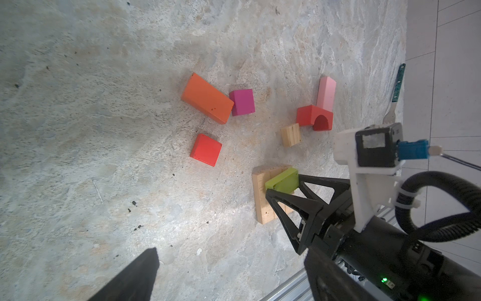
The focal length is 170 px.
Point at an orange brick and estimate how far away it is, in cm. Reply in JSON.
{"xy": [201, 95], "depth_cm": 19.7}
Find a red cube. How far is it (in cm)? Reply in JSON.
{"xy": [206, 149], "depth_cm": 20.5}
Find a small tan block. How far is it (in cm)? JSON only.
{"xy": [289, 132], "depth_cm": 27.3}
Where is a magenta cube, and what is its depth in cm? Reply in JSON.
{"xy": [241, 96], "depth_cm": 22.3}
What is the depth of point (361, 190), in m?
0.159
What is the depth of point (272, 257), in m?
0.297
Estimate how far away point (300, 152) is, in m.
0.310
